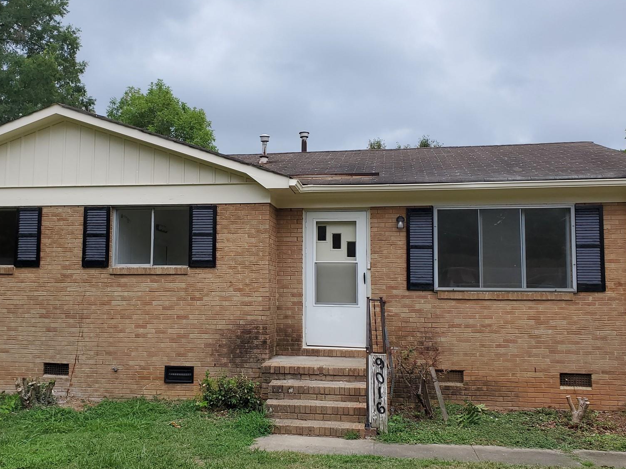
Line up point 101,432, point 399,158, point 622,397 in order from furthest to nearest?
point 399,158 → point 622,397 → point 101,432

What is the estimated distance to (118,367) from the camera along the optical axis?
26.5ft

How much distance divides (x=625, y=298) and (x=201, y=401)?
236 inches

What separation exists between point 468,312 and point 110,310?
5323 millimetres

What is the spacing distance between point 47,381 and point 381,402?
5.03m

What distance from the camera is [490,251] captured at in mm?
8173

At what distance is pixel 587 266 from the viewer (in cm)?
797

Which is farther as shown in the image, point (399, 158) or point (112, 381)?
point (399, 158)

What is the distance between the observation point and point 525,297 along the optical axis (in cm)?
799

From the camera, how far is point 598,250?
7973mm

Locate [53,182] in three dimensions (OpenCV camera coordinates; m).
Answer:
(-4.11, -0.83, 8.38)

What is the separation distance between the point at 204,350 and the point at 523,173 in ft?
17.3

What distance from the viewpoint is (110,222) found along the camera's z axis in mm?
8327

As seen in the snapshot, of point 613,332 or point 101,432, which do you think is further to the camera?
point 613,332

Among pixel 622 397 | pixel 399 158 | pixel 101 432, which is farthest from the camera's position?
pixel 399 158

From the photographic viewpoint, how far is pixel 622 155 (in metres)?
9.33

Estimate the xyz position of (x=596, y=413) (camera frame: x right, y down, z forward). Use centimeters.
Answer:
(376, 239, 764)

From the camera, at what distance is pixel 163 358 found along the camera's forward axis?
8043mm

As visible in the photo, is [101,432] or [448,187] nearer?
[101,432]

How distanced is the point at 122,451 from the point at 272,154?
26.6ft

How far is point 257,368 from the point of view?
25.7 ft

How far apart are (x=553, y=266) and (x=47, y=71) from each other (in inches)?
981

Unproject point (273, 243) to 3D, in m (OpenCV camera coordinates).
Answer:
(-0.62, 0.13, 8.38)
